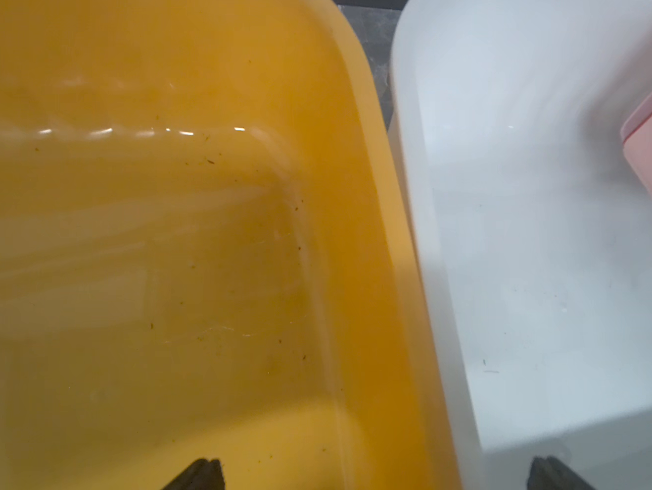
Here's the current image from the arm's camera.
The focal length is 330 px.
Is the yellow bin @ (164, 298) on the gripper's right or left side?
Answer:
left
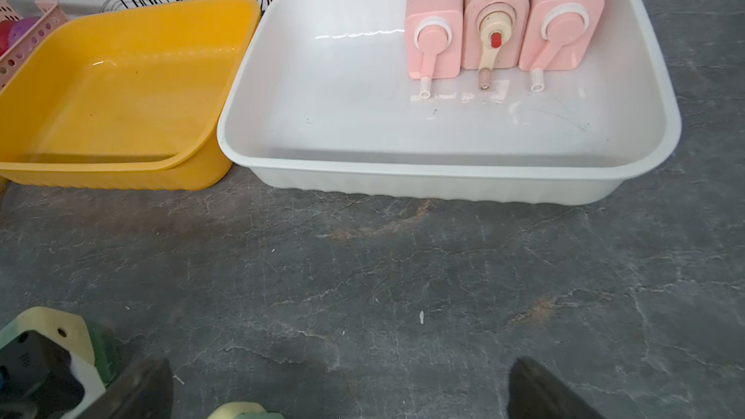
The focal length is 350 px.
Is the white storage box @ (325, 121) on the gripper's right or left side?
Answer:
left
